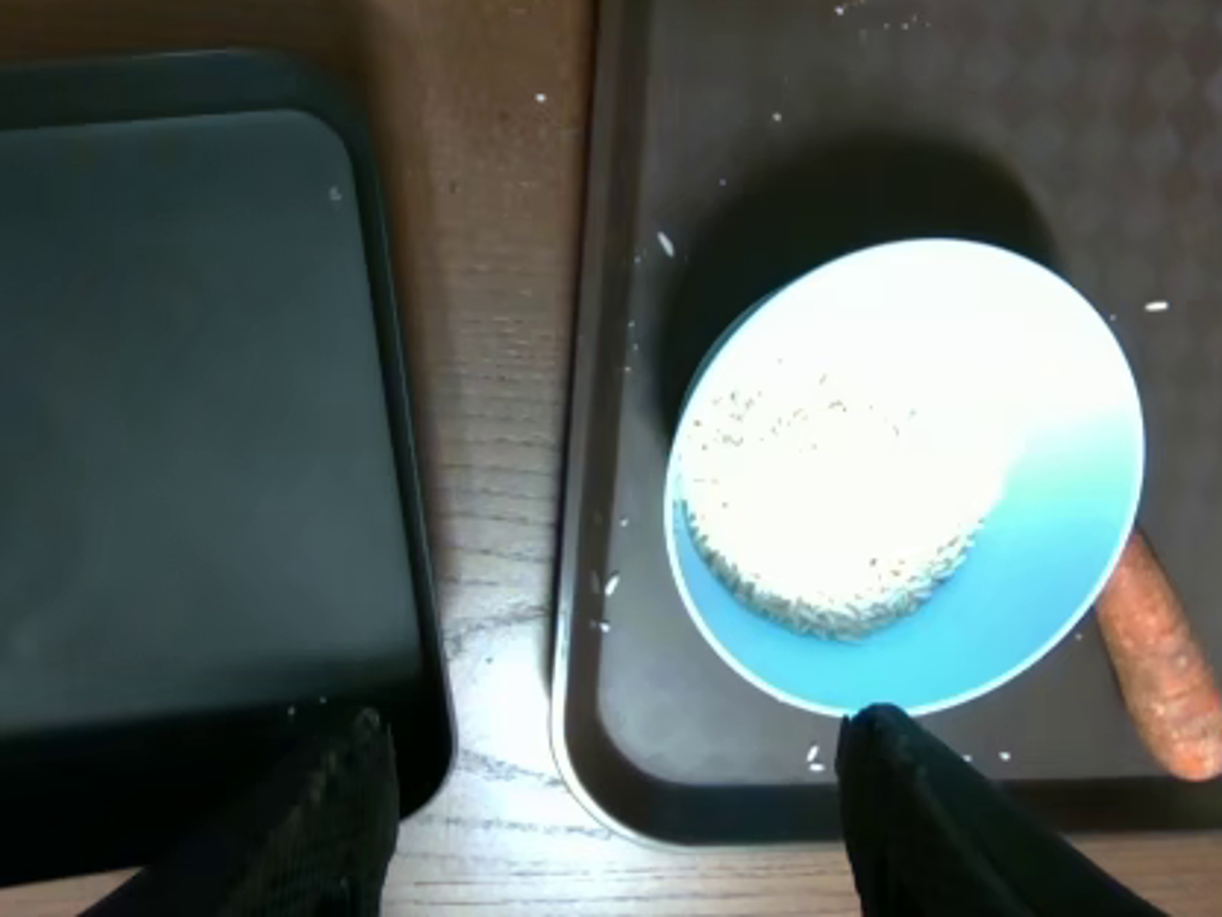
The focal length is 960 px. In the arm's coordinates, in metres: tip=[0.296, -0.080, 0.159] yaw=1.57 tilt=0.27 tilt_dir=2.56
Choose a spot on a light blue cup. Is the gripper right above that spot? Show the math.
Light blue cup: at (917, 295)
Going straight down, the gripper lands at: (511, 402)
Gap right in the picture ≈ 0.102 m
Gap up in the picture ≈ 0.031 m
Picture right, in the arm's axes = (cos(yaw), sin(yaw)) = (cos(1.57), sin(1.57)) = (0.001, 1.000)
Picture up, in the arm's axes = (-sin(yaw), cos(yaw)) = (-1.000, 0.001)
Move = gap right · picture right + gap up · picture up = 0.102 · (0.001, 1.000) + 0.031 · (-1.000, 0.001) = (-0.031, 0.102) m
New position = tip + move = (0.296, -0.080) + (-0.031, 0.102) = (0.265, 0.022) m
Length of the move = √((-0.031)² + 0.102²) = 0.107 m
Lined up (within 0.02 m)? 0.107 ≥ 0.02, so no
